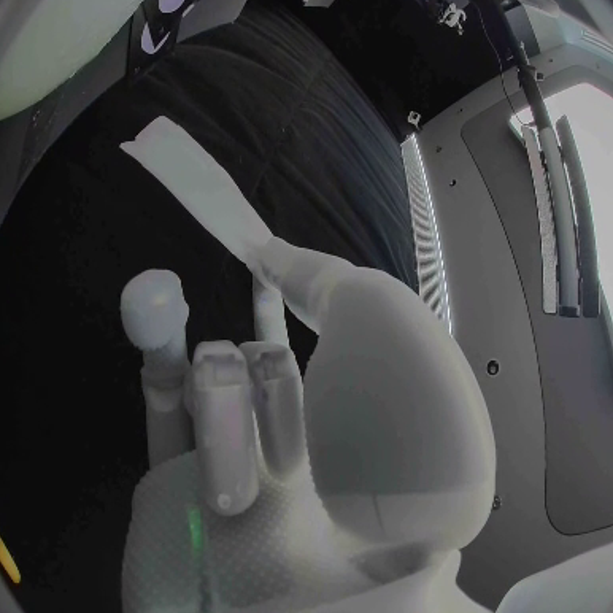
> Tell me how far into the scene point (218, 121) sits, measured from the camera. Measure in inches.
Point (218, 121) has a depth from the camera of 26.7 inches.
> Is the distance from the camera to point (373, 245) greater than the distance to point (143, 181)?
yes
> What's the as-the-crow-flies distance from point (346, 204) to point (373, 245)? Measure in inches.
A straight line from point (346, 204) to point (373, 245) would be 10.2 inches long.
